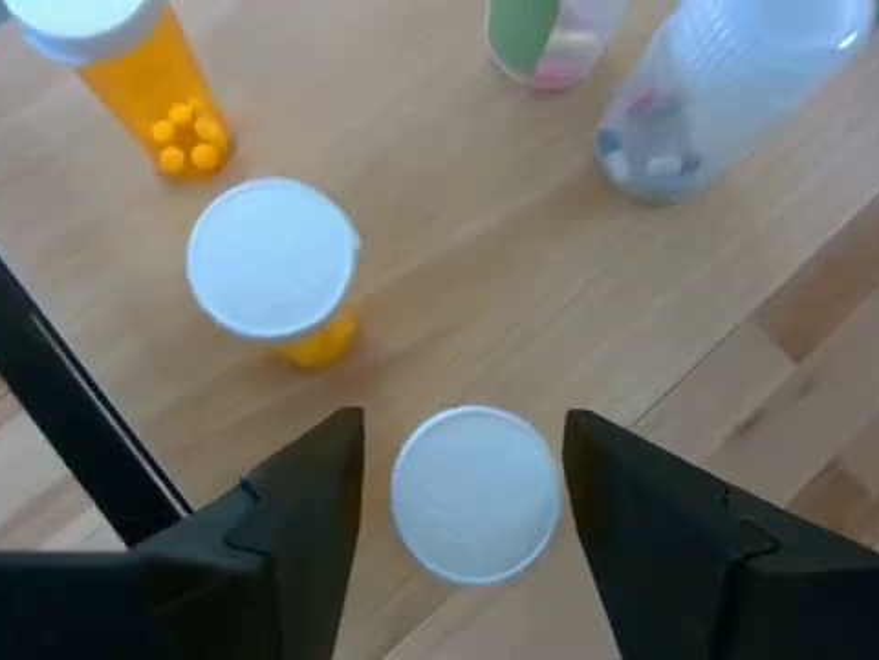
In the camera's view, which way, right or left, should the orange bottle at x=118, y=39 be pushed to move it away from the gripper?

left

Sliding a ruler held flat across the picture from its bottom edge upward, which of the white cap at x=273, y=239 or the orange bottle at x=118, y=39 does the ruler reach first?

the white cap

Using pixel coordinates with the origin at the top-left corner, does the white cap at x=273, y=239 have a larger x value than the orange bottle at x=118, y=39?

yes

